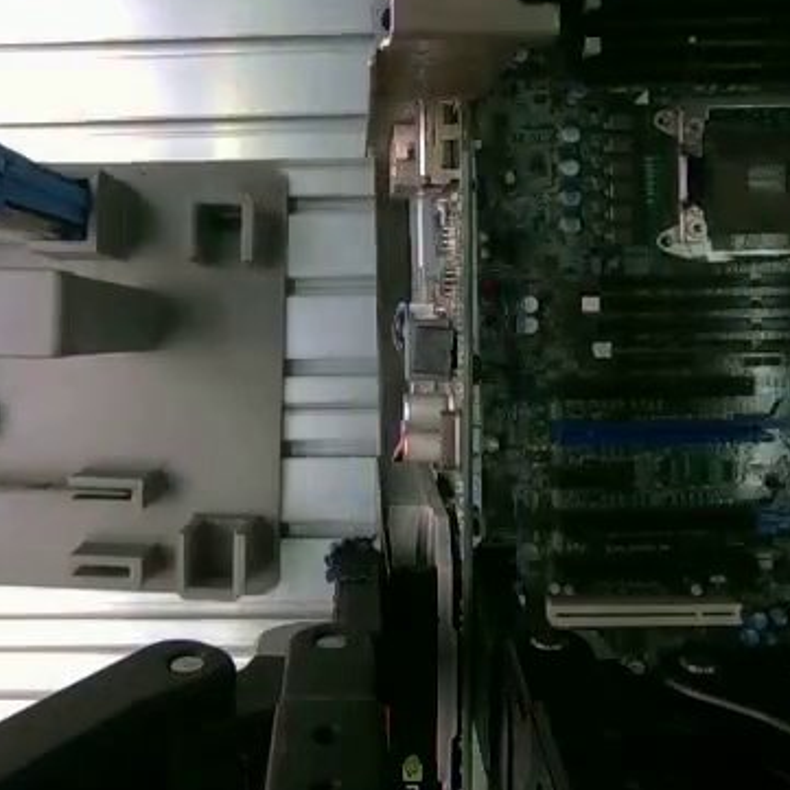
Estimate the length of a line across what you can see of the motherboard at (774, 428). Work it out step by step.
Actual size ≈ 25.6 cm
Endpoints: (774, 93), (774, 644)
Apparent size = 644 − 93 = 551 px
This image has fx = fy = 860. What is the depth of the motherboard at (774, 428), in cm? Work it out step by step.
Depth = focal length × actual size / apparent size = 860 × 25.6 / 551 = 40.0 cm
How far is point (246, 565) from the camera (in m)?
0.385
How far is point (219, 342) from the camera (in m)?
0.419
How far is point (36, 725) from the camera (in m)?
0.087
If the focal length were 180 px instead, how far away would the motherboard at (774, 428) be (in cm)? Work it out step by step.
Depth = focal length × actual size / apparent size = 180 × 25.6 / 551 = 8.4 cm
